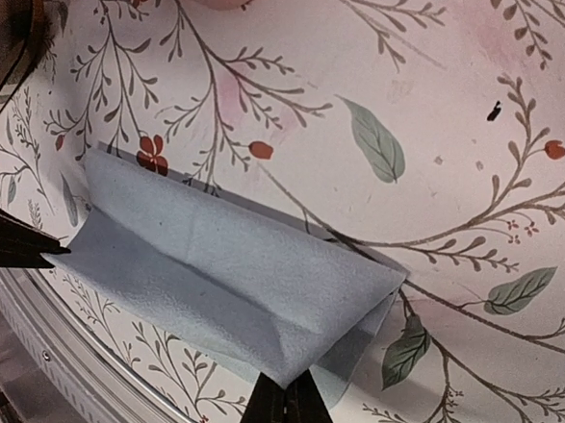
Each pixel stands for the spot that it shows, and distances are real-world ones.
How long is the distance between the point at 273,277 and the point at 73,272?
0.281 feet

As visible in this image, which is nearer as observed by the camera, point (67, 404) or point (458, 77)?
point (458, 77)

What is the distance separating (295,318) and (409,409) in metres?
0.055

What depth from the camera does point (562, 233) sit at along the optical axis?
6.8 cm

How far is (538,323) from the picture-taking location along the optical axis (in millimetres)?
74

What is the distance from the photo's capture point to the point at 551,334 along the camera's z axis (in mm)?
72

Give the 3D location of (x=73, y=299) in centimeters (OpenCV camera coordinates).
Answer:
(-12.9, 5.5, 17.0)

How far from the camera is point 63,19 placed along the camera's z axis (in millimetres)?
135

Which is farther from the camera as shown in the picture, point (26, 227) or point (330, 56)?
point (26, 227)

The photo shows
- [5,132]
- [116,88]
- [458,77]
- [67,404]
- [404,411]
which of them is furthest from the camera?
[67,404]

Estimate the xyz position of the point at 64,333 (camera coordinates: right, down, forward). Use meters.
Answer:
(-0.156, 0.088, 0.188)

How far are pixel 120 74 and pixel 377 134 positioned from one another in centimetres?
10.8

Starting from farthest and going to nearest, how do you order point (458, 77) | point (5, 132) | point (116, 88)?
1. point (5, 132)
2. point (116, 88)
3. point (458, 77)

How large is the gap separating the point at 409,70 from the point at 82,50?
0.151m

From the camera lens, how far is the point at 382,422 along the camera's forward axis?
0.330 ft

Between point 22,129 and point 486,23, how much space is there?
25.2 centimetres

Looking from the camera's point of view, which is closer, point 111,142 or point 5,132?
point 111,142

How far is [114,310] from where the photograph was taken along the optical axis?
0.496 ft

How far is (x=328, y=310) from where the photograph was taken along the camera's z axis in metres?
0.092

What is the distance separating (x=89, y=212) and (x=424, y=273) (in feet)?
0.489

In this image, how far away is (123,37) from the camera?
0.383 feet

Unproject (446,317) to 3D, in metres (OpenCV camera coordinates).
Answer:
(0.049, 0.032, 0.086)

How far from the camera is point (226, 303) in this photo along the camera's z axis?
0.106 meters
